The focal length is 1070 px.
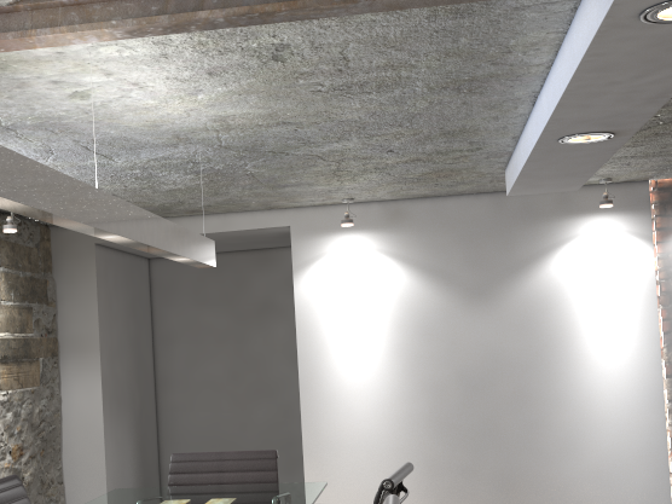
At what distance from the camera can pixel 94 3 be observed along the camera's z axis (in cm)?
260

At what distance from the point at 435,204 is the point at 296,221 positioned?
2.86 feet

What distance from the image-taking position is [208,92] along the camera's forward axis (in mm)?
3634

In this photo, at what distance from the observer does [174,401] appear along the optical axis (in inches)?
321

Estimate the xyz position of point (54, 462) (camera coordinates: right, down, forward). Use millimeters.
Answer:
(-1793, 1343, 6677)

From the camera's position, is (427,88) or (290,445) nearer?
(427,88)

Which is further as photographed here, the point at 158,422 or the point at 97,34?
the point at 158,422

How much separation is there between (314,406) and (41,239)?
2.04 metres

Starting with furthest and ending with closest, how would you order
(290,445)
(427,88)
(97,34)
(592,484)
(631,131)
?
(290,445) > (592,484) > (631,131) > (427,88) > (97,34)

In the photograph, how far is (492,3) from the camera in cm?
291

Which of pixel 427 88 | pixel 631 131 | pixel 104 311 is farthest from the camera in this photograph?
pixel 104 311

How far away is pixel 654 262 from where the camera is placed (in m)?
6.60

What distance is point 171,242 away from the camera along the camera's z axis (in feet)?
12.2

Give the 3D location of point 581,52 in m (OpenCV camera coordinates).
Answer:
(0.66, -0.53, 2.99)

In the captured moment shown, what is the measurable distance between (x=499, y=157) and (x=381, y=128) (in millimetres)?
1132

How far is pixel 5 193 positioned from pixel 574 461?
16.4ft

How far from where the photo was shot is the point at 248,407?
8.11 metres

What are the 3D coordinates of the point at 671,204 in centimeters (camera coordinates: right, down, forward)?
(183, -25, 609)

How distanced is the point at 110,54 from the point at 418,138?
1941 mm

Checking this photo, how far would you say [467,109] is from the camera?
13.8ft

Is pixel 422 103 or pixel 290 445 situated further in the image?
pixel 290 445

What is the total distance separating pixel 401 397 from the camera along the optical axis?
667 centimetres

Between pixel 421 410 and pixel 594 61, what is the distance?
154 inches
